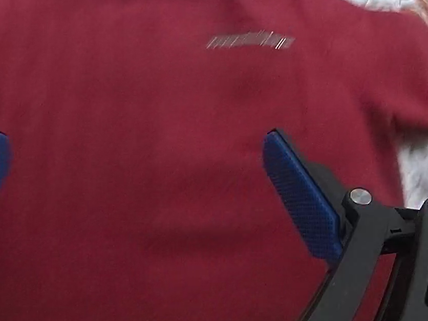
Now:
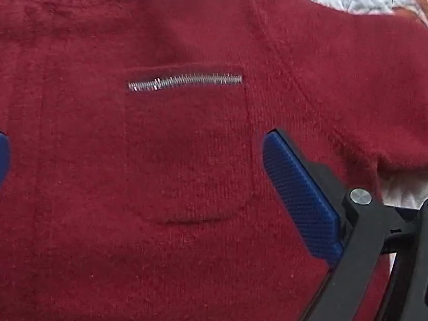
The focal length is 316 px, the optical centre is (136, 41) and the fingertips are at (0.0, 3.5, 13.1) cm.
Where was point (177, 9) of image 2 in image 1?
out of view
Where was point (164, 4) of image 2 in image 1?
out of view
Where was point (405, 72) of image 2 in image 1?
[410, 56]
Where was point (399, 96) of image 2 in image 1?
[406, 72]
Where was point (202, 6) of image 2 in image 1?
out of view
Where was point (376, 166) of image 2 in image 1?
[390, 121]
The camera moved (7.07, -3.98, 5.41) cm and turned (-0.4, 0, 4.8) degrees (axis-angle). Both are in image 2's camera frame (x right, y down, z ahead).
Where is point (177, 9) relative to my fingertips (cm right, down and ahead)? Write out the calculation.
Same point in image 1: out of view, so can't triangulate
Depth ≈ 24.8 cm
Right of the camera = (x - centre x) · depth / focal length = (177 - 136) · 24.8 / 316 = 3.2 cm
Down from the camera = (y - centre y) · depth / focal length = (9 - 41) · 24.8 / 316 = -2.5 cm
Offset = (right, down, depth) - fingertips = (3.2, -2.5, 24.8) - (0.0, 3.5, 13.1) = (3.2, -6.0, 11.7) cm
Between the fingers? no
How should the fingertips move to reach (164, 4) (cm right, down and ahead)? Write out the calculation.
Same point in image 1: out of view, so can't triangulate
Depth ≈ 24.9 cm
Right of the camera = (x - centre x) · depth / focal length = (164 - 136) · 24.9 / 316 = 2.2 cm
Down from the camera = (y - centre y) · depth / focal length = (4 - 41) · 24.9 / 316 = -2.9 cm
Offset = (right, down, depth) - fingertips = (2.2, -2.9, 24.9) - (0.0, 3.5, 13.1) = (2.2, -6.4, 11.8) cm
Between the fingers? no
